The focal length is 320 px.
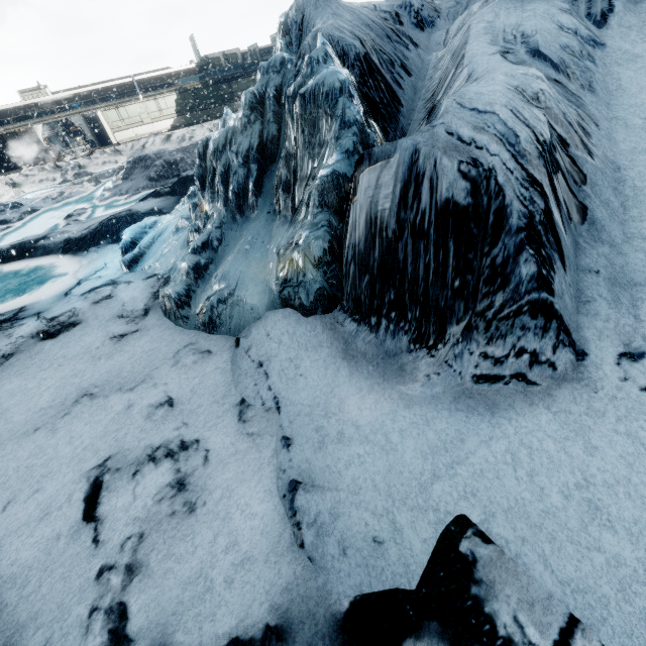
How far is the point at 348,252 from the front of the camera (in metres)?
4.93

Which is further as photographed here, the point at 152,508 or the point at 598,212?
the point at 152,508

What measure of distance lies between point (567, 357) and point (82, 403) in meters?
7.56

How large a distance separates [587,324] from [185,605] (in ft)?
16.6

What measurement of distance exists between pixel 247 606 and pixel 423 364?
10.5 ft

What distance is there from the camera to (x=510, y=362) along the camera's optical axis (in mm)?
3498

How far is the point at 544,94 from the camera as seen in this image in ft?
12.8

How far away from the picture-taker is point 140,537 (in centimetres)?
383

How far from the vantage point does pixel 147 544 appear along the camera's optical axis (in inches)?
148

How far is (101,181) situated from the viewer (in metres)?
23.6

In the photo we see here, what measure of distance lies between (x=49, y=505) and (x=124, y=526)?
4.83ft

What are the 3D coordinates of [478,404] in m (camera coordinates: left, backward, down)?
(-1.73, -3.58, 0.90)

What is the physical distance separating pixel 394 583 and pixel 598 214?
14.9 ft

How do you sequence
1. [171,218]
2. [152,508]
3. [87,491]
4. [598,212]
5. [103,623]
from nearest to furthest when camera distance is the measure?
[103,623] < [598,212] < [152,508] < [87,491] < [171,218]

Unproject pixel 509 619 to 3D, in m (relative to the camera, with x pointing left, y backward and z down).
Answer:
(-1.43, -2.48, 2.28)

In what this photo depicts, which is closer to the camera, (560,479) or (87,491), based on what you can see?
(560,479)

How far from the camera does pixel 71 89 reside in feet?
107

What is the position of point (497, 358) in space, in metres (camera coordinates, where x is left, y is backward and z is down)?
(-1.94, -3.60, 0.40)

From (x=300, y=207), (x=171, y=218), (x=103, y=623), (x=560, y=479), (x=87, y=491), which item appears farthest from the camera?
(x=171, y=218)

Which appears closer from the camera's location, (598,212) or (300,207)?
(598,212)

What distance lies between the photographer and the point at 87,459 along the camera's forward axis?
16.3 feet

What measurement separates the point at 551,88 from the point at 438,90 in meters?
2.52

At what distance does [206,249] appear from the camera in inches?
283
